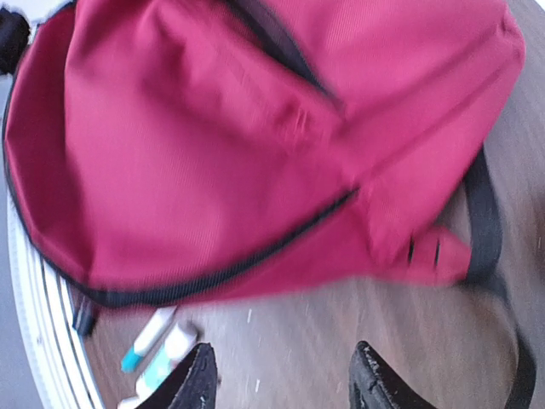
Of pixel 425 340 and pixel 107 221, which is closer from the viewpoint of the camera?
pixel 107 221

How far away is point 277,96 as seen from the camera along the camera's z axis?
0.494 feet

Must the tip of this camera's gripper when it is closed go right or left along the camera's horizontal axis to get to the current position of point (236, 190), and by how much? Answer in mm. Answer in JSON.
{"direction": "left", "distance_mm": 21}

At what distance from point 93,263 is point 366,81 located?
17.2 cm

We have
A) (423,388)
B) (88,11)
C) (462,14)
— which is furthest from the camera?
(423,388)

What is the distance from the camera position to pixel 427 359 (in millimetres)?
184

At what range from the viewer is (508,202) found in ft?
0.638

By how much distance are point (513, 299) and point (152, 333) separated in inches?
12.31

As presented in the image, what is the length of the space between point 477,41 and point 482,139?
6.5 centimetres

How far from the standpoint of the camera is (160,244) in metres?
0.128

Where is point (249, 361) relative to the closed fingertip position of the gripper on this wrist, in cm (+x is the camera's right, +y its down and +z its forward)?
(-2.4, 7.3, 11.6)

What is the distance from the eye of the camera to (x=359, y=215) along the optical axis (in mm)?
167

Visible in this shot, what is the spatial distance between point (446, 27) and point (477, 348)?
238 mm

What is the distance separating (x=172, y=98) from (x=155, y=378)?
22.0cm

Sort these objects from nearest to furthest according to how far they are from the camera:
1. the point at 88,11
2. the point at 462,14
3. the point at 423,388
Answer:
1. the point at 462,14
2. the point at 88,11
3. the point at 423,388

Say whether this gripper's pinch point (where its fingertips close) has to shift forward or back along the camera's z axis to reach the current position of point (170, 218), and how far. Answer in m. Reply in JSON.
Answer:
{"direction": "forward", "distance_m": 0.037}

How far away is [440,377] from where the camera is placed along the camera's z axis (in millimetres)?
178

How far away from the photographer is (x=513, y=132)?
0.204 metres

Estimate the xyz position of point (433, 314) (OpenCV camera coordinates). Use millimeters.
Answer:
(122, 87, 191)

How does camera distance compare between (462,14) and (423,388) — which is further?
(423,388)

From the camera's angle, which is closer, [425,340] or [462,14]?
[462,14]

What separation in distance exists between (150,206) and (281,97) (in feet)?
0.292

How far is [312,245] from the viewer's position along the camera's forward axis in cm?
15.2

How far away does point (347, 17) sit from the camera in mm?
131

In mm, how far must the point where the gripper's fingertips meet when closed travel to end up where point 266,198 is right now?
79

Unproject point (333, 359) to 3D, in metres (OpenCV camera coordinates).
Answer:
(0.044, 0.121, 0.198)

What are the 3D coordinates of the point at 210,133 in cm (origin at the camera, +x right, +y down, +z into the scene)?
(-3.5, -3.6, 14.7)
